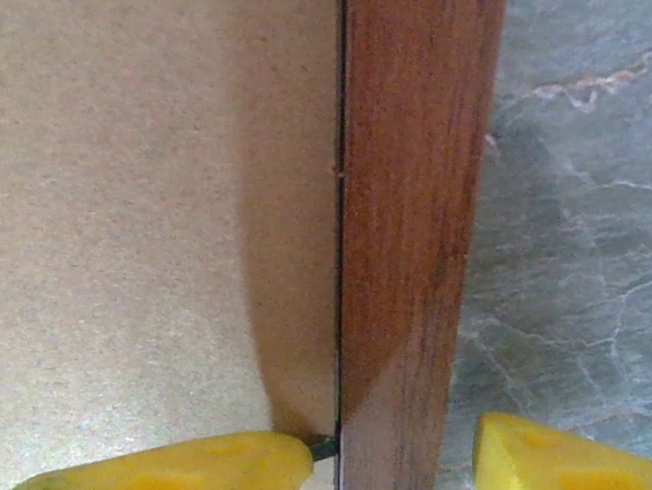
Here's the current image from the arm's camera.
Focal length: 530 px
Find the depth of pixel (287,464). Reply in plain English.

It's 4 inches away.

Say the depth of pixel (196,10). Reply in plain English.

Roughly 3 inches.

If you measured straight from pixel (208,104) to pixel (163,245) with a ruler, what would you get? Reply in plain English.

The distance is about 1 inch.

Depth estimate for pixel (579,404), please. Reply in plain English.

Roughly 4 inches.

What depth would a depth sensor at the camera report for pixel (163,245)? Reply in plain English.

3 inches, roughly.

How far do you reckon pixel (188,205) is from pixel (579,404)? Reply in plain English.

approx 3 inches

Depth of pixel (589,230) from the viewer? Reply in plain English.

Maybe 3 inches.

